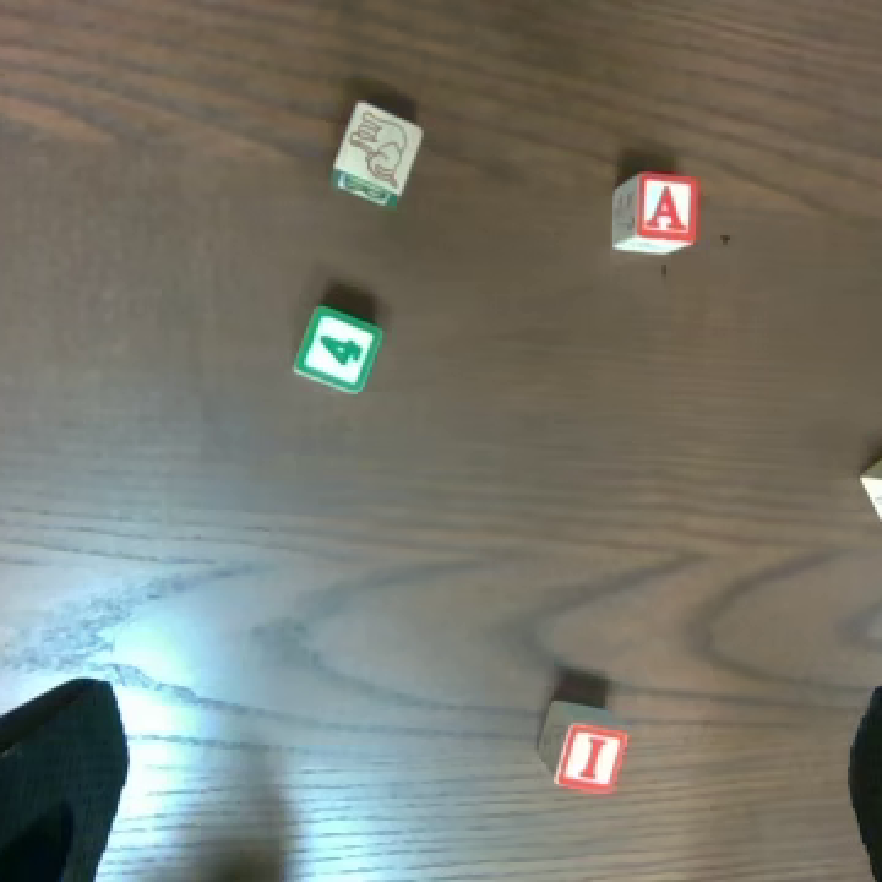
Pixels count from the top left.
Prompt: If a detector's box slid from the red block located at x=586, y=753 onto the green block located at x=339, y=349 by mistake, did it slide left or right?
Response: left

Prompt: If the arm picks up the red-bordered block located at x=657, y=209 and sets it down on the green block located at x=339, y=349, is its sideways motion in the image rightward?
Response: no

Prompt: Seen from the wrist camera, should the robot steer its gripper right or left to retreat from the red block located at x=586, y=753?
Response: left

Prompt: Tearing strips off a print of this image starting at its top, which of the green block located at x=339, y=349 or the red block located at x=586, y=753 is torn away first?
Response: the green block

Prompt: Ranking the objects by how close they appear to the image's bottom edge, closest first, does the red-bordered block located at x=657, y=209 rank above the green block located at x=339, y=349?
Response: no

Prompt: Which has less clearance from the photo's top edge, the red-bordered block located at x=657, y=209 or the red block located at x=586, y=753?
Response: the red-bordered block

